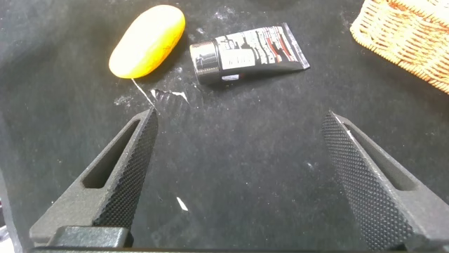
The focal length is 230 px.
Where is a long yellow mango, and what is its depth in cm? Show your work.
Location: (146, 41)
Opposite edges: (128, 28), (166, 57)
Span in the image = √((166 − 128)² + (57 − 28)²) = 48 px
True span ≈ 6.1 cm
Depth = focal length × true span / span in the image = 230 × 6.1 / 48 = 29.2 cm
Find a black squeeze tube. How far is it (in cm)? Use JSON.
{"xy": [245, 57], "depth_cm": 25.2}
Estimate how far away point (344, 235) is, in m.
0.197
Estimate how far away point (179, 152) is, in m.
0.265
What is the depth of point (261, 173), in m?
0.233
